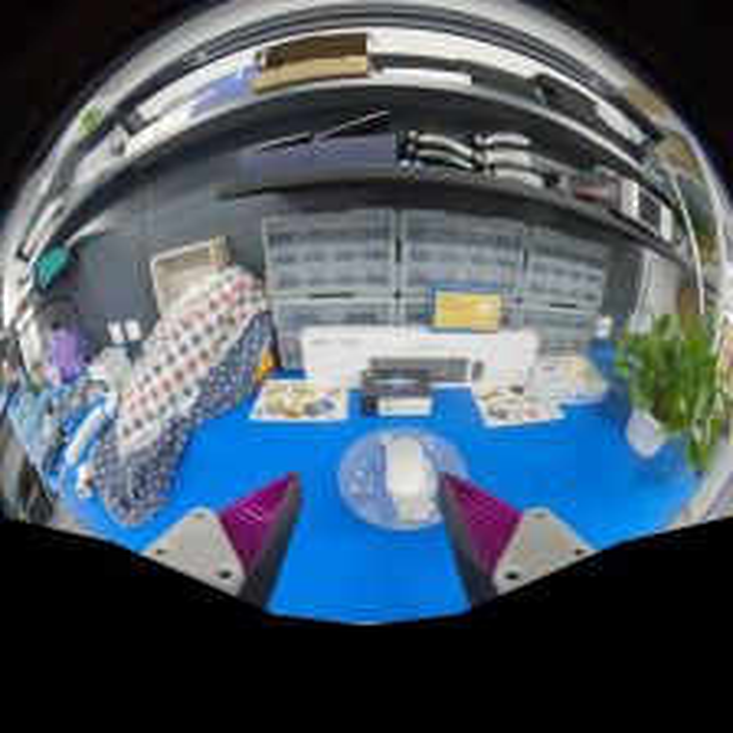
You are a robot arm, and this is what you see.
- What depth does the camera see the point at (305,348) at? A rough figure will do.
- 60 cm
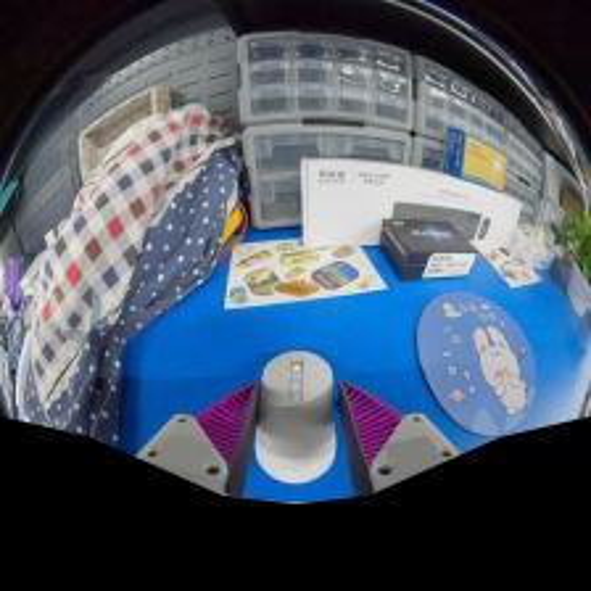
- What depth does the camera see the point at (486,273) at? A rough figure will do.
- 32 cm
